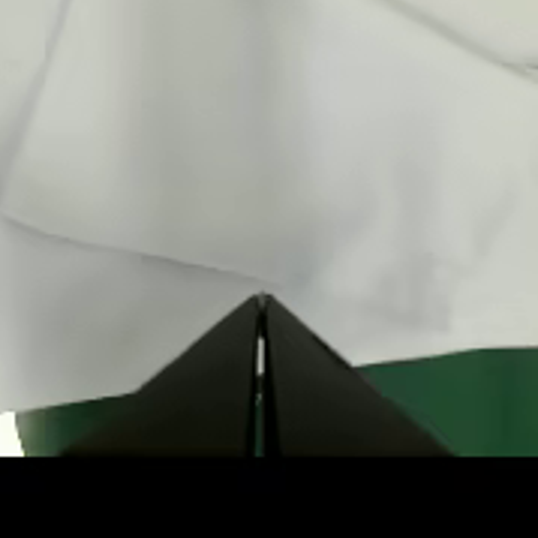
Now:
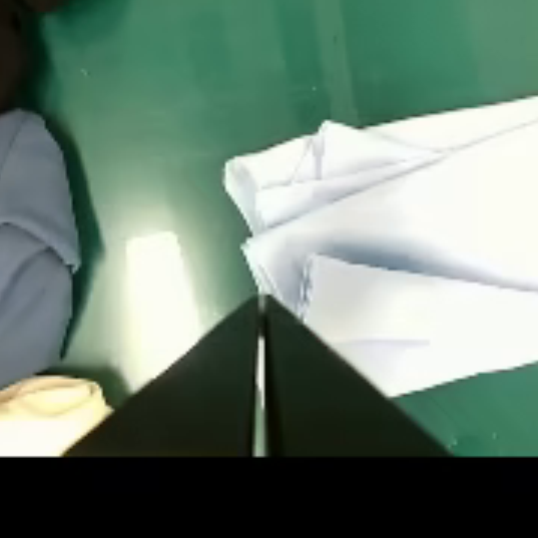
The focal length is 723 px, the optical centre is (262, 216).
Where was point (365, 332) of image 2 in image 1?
[193, 232]
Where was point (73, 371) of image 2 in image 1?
out of view
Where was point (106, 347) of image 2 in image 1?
out of view
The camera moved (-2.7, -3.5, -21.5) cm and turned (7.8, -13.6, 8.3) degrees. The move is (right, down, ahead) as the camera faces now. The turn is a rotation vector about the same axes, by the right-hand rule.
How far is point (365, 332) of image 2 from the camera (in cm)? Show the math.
In image 1: (193, 232)
Lens distortion: small
With the camera's turn undone = (193, 232) rotated by (-7.8, 13.6, -8.3) degrees = (376, 329)
Disparity in x = 376 - 365 = 11 px
Pixels from centre = 376 - 262 = 114 px
Depth = (focal length × move right - pixels from centre × move ahead) / disparity = (723 × (-2.7) - 114 × (-21.5)) / 11 = (-1952.1 - (-2451)) / 11 = 498.9 / 11 = 45.4 cm
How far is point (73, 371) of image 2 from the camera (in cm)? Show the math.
In image 1: out of view, so can't triangulate
Estimated depth ≈ 48.8 cm
